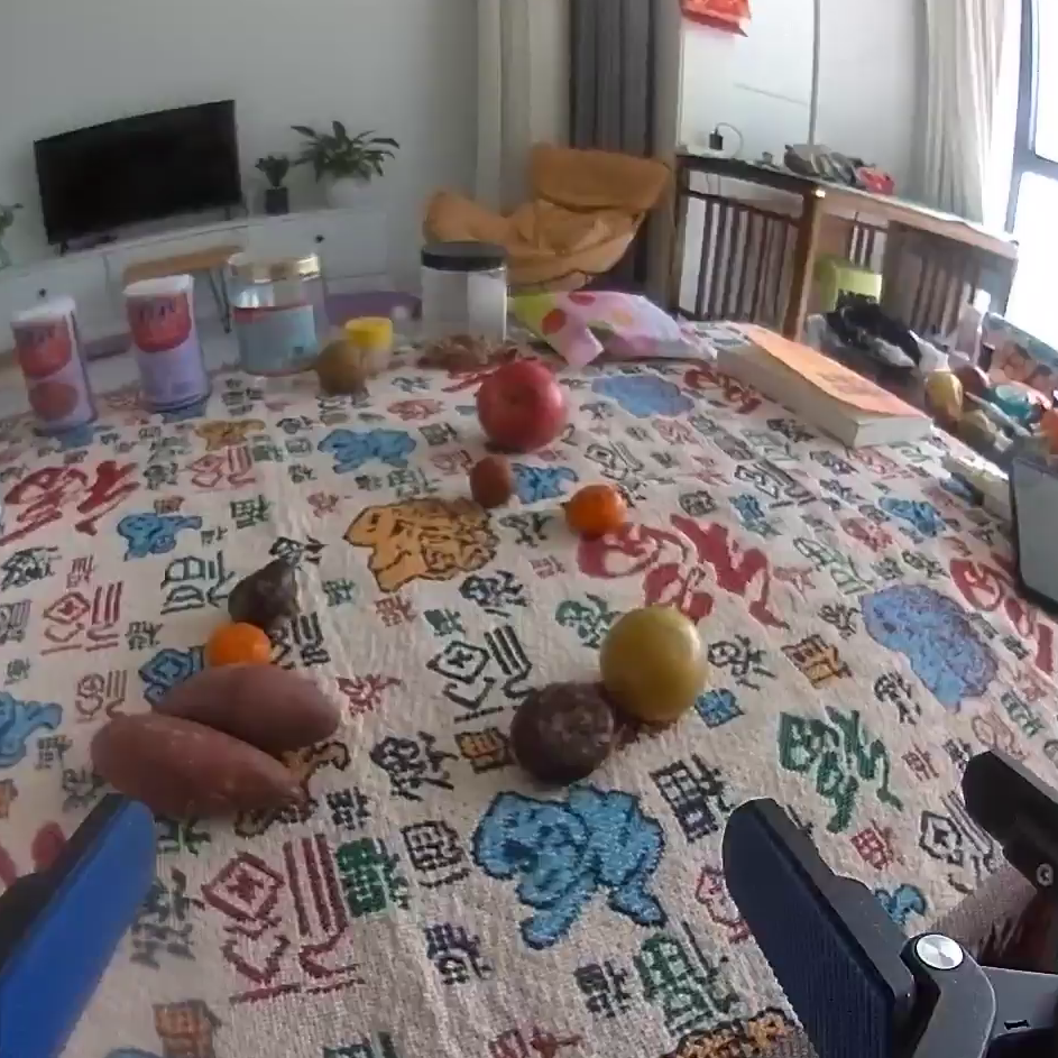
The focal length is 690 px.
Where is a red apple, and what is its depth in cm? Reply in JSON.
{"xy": [521, 401], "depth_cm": 48.0}
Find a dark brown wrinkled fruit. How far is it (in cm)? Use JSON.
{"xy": [564, 730], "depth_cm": 27.8}
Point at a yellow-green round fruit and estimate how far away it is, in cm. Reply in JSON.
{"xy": [652, 659], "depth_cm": 28.6}
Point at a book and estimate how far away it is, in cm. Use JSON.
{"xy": [808, 380], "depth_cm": 56.8}
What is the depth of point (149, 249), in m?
2.406
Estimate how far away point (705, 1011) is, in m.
0.199
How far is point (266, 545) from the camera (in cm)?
42.2
